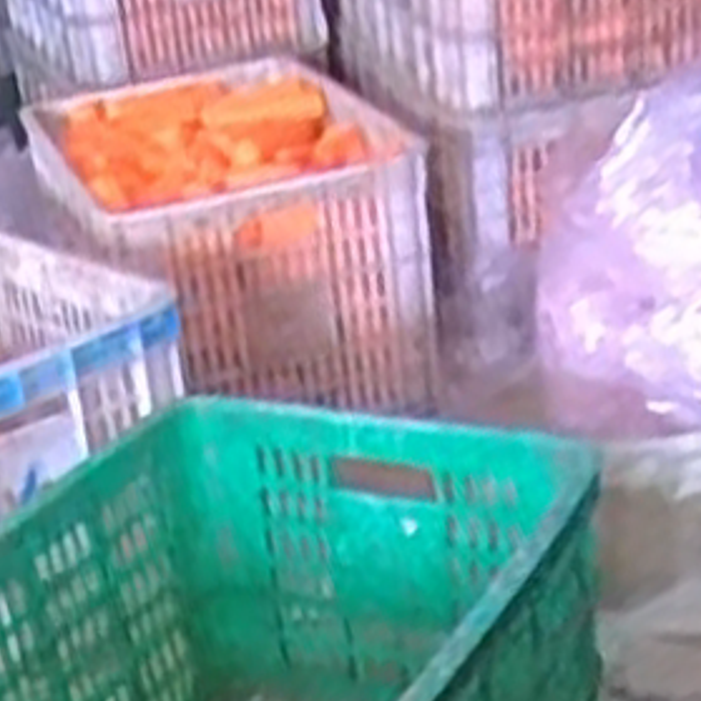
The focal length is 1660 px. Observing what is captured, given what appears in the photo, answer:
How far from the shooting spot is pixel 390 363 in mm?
1693

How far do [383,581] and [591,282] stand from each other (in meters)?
0.305

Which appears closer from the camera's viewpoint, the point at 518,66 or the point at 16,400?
the point at 16,400

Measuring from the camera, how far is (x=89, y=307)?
146.0 centimetres

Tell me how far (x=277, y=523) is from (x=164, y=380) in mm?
201

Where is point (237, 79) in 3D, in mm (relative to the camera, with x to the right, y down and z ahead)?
(-136, -324, 2009)

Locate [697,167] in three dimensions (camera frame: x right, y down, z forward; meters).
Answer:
(0.261, -0.137, 1.279)

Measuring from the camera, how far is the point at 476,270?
176.5 centimetres

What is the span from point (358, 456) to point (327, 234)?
1.580 feet

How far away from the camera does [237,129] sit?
1841 millimetres

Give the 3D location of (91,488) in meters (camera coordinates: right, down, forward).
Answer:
(-0.179, 0.096, 1.139)

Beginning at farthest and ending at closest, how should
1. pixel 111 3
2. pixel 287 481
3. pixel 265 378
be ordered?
pixel 111 3 > pixel 265 378 > pixel 287 481

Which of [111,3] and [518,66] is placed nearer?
[518,66]

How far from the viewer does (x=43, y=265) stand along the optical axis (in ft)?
4.957

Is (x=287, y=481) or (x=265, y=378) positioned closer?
(x=287, y=481)

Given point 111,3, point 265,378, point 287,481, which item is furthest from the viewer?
point 111,3

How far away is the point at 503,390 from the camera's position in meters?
1.742

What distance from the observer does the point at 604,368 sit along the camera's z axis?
133.3 centimetres

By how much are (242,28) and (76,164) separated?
1.354ft

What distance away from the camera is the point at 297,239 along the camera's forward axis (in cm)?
161.6

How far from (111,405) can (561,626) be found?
1.557ft

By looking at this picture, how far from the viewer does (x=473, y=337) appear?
1.755 m

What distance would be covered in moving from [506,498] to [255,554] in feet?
0.782
